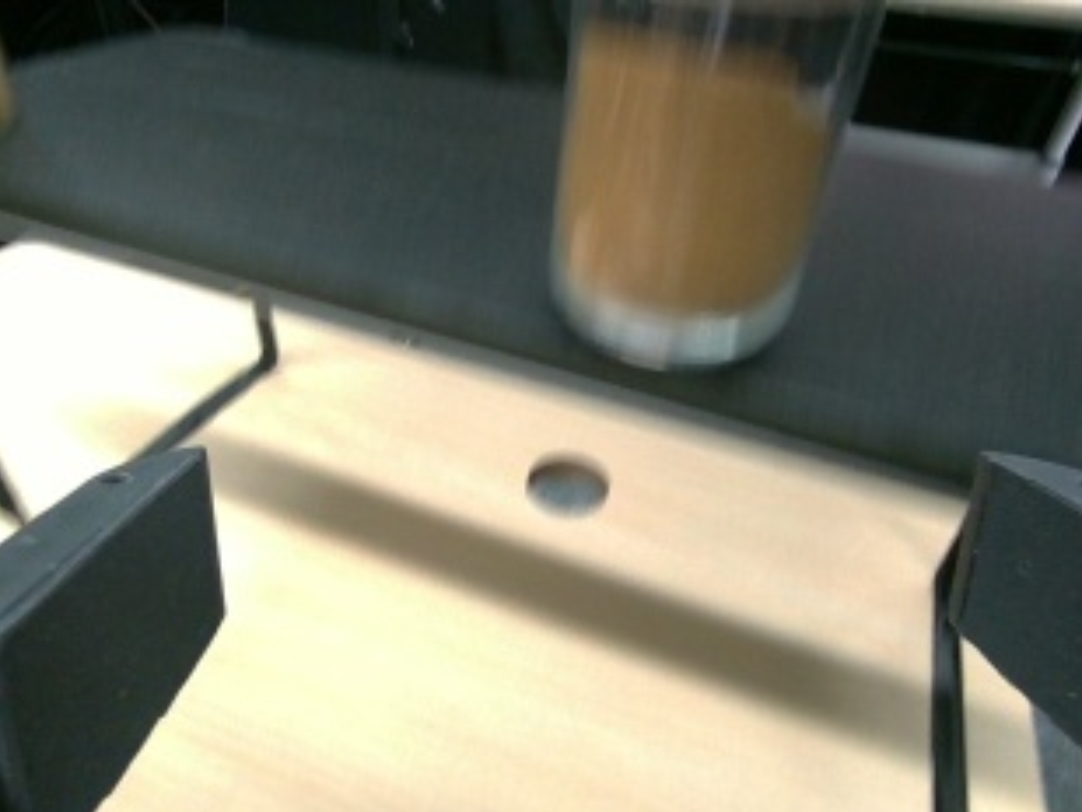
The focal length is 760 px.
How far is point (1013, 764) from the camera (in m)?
0.30
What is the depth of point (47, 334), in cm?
51.4
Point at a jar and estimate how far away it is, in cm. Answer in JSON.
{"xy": [684, 194], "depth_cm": 16.9}
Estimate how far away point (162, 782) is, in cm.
28.6
